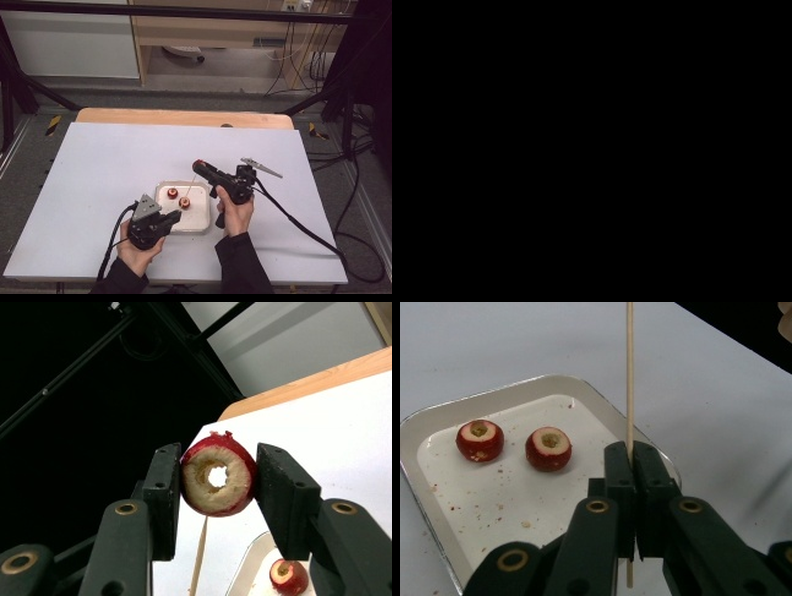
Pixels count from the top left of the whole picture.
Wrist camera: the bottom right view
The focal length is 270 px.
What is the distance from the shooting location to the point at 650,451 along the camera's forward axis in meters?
0.091

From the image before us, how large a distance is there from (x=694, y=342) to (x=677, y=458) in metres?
0.243

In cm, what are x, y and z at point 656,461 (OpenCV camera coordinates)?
(2.0, 0.4, 8.6)

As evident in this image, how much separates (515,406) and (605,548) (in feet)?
0.621

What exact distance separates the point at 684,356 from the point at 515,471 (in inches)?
11.08

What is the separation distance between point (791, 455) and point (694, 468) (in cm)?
11.9

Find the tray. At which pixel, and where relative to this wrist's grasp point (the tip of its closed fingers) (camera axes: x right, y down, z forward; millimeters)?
(409, 424), offset (-132, -23, 59)

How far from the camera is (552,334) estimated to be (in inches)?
12.54

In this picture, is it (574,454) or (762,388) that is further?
(762,388)

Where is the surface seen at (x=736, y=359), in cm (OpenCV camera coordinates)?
(20.5, -13.2, 38.2)

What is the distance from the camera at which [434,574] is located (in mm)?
137

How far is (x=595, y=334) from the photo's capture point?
342mm

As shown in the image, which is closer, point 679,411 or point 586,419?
point 586,419

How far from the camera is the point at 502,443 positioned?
18.2 cm

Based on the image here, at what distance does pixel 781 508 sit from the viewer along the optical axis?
0.213m

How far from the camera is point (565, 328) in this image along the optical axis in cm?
33.6

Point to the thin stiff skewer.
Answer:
(629, 376)

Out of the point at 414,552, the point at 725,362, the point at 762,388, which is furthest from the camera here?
the point at 725,362

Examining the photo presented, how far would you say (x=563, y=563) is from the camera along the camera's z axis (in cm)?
5.2
